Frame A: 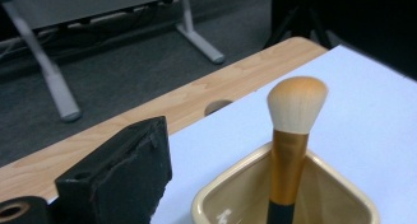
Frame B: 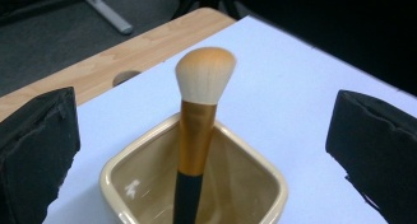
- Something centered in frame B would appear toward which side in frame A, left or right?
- Right
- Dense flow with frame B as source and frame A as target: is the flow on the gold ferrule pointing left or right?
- Right
